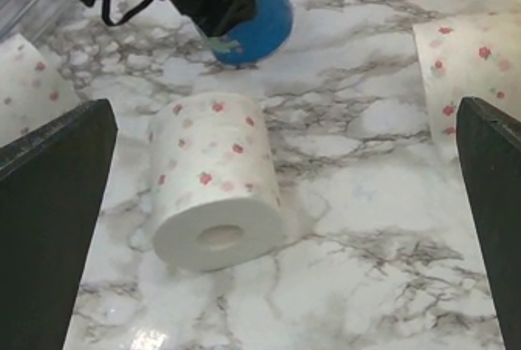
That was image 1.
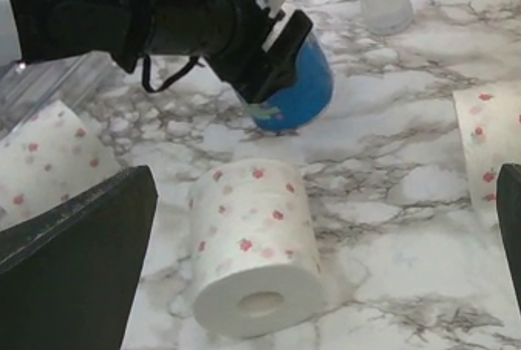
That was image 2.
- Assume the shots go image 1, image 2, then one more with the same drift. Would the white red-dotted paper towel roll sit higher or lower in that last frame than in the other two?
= lower
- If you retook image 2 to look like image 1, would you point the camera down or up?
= down
